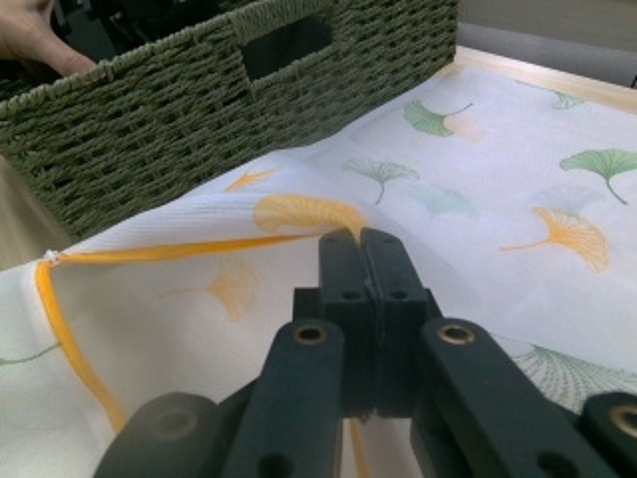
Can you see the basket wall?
Yes
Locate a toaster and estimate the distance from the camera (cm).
I can't see the toaster here.
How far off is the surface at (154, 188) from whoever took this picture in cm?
I'd say 29.0 cm.
